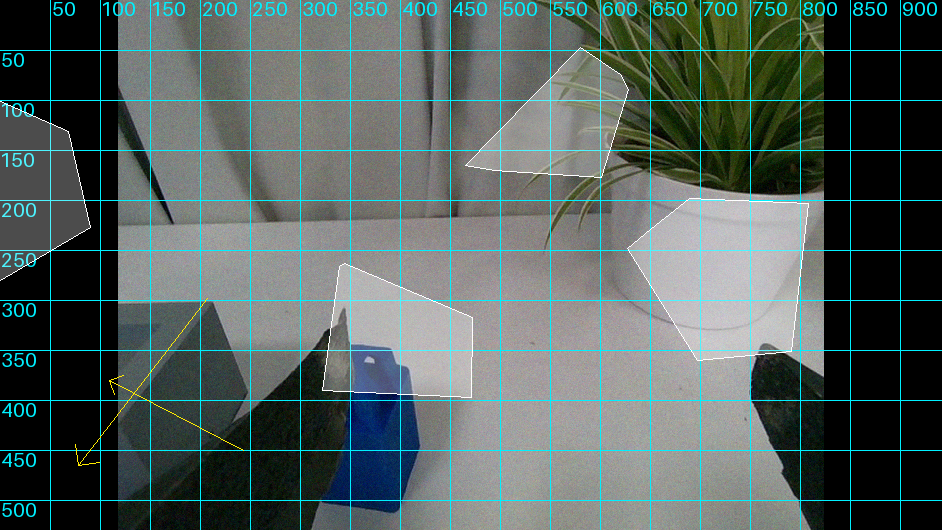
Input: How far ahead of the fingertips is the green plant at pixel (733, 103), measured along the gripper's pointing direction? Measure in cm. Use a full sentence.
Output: The forward offset of the green plant at pixel (733, 103) from the gripper's fingertips along the approach axis is 24.4 cm.
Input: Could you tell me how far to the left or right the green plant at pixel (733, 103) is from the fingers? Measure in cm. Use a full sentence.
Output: The left/right displacement of the green plant at pixel (733, 103) relative to the tool tip is 14.2 cm right.
